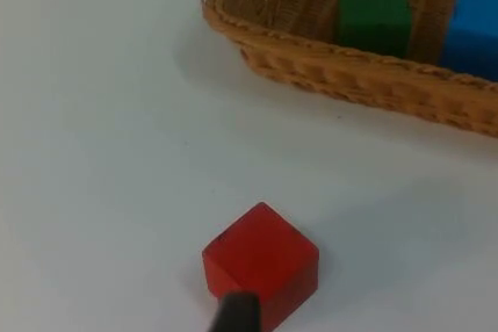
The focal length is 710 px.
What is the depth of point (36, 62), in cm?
59.4
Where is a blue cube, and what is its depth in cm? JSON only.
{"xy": [488, 22], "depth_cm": 50.1}
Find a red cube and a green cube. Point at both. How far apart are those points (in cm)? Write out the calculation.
Red cube: pixel (261, 257), depth ~ 40.2 cm
Green cube: pixel (374, 14), depth ~ 51.1 cm
Offset in the image plane ~ 17.8 cm
Depth offset = 51.1 - 40.2 = 10.9 cm
Distance = sqrt(offset in the image plane**2 + depth offset**2) = sqrt(17.8**2 + 10.9**2) = 20.9 cm
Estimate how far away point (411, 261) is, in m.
0.45
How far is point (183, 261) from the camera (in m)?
0.46
